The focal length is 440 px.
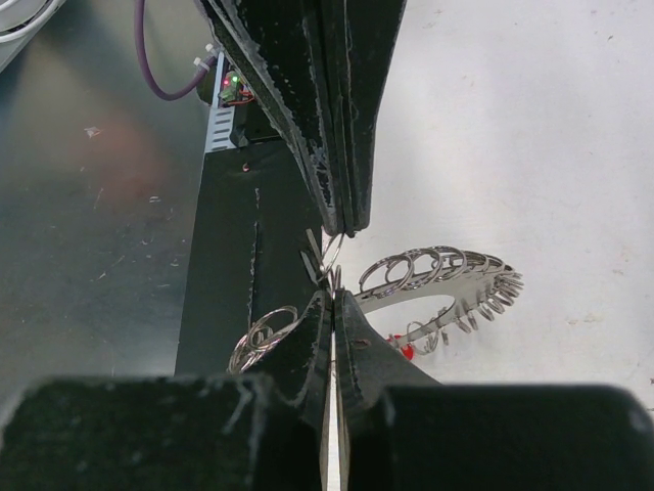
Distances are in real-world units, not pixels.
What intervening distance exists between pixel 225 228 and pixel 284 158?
0.091 m

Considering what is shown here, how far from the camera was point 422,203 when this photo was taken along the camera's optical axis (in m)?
0.385

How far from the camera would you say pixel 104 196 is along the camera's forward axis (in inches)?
18.96

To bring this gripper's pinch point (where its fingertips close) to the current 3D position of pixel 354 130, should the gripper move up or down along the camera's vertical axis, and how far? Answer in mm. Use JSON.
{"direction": "up", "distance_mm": 52}

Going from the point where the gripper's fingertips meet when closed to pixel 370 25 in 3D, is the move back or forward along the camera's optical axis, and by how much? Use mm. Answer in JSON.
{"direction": "back", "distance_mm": 46}

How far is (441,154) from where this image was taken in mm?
399

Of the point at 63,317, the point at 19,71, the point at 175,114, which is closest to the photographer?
the point at 63,317

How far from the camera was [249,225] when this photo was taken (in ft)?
1.378

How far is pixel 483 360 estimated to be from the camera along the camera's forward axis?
0.325 metres

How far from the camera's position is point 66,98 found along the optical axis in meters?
0.563

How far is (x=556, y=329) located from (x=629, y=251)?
0.277 ft

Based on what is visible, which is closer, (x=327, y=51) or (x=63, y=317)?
(x=327, y=51)

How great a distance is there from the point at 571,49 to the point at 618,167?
132mm

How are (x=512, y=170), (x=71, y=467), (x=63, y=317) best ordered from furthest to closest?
1. (x=63, y=317)
2. (x=512, y=170)
3. (x=71, y=467)

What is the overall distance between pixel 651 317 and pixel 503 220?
0.410 feet

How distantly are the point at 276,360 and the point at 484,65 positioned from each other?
0.424 meters

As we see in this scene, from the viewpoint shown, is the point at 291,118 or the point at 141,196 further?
the point at 141,196

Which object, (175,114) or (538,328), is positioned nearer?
(538,328)

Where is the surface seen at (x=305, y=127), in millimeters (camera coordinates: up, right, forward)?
(32, -6, 120)

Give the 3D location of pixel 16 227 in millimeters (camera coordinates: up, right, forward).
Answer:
(20, -347, 498)

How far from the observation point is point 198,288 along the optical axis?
1.338ft

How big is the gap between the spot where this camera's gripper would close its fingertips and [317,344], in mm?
53

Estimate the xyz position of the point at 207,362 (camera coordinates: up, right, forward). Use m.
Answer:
(-0.100, -0.102, 0.379)

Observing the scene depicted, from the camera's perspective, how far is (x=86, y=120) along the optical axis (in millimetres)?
537

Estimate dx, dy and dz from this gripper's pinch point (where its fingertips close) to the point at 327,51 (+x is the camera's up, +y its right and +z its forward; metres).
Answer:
(0.066, -0.002, -0.043)

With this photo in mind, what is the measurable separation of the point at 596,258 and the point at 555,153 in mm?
98

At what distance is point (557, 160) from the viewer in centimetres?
36.9
